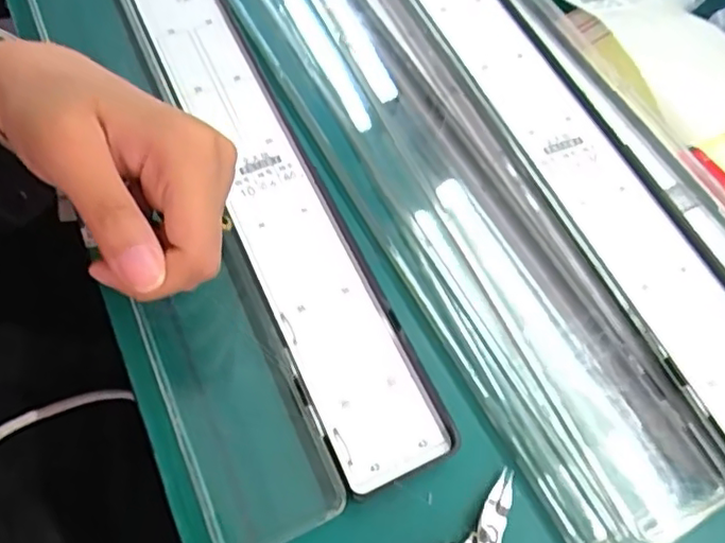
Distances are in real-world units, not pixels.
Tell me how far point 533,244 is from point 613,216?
4.4 centimetres

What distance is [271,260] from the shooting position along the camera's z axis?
0.33 meters

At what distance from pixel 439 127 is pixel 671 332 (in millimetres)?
156

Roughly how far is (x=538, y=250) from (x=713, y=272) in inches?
3.32

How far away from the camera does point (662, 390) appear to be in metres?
0.30

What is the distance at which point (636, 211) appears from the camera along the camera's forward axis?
338 mm

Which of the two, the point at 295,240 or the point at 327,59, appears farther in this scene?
the point at 327,59

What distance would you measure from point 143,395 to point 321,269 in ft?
0.33

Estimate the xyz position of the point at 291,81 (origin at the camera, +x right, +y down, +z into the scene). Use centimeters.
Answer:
(-4.2, -11.1, 36.8)

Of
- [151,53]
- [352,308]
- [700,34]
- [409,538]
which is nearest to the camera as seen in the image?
[409,538]

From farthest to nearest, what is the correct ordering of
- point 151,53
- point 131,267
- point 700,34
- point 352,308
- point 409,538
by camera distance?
point 700,34
point 151,53
point 352,308
point 409,538
point 131,267

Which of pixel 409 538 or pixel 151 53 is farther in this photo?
pixel 151 53

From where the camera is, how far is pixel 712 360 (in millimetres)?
305

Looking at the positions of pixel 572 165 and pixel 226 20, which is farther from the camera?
pixel 226 20

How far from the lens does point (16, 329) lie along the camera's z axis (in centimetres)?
36.9

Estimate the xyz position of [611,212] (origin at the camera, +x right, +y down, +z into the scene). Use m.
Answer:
(0.129, -0.031, 0.338)

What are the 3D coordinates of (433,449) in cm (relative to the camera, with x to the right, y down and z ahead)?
(3.1, 7.8, 29.5)

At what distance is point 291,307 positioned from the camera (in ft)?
1.04

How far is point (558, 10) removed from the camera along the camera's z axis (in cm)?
41.7

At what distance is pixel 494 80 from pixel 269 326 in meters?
0.20

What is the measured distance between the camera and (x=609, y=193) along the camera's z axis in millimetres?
341

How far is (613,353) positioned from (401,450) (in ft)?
0.36

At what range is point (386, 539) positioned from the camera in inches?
11.14
